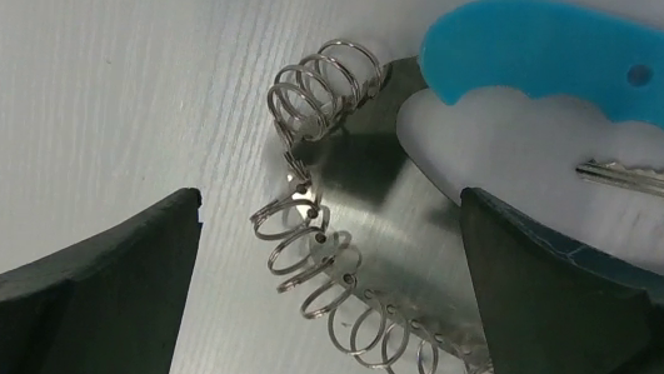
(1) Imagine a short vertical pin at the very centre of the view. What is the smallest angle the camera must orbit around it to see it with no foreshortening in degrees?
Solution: approximately 66°
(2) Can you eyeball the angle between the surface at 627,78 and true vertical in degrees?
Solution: approximately 86°
